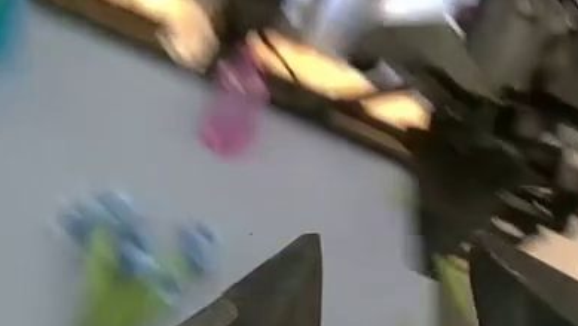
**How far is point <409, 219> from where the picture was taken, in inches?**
26.8 in

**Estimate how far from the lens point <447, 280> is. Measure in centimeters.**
62.8 cm

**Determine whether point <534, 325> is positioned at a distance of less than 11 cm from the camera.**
yep

